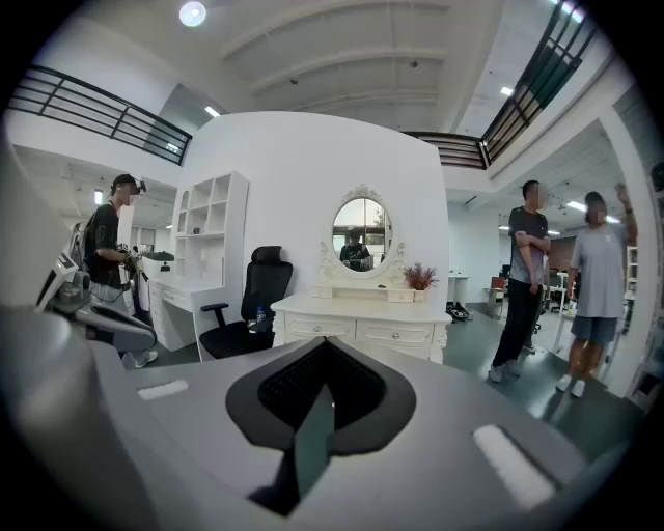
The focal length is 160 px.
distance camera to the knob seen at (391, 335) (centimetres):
71
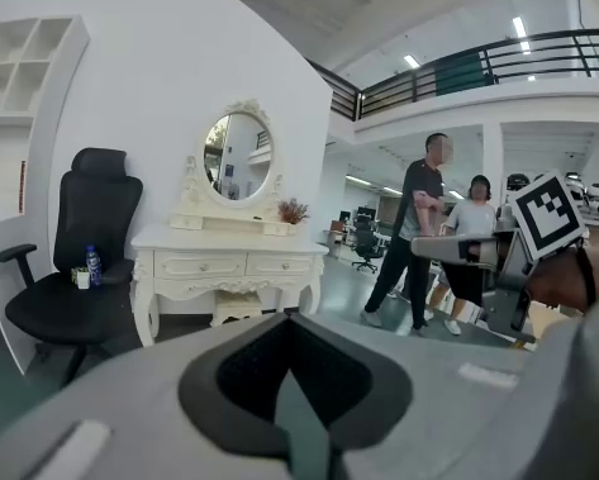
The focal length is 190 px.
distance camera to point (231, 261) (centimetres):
82
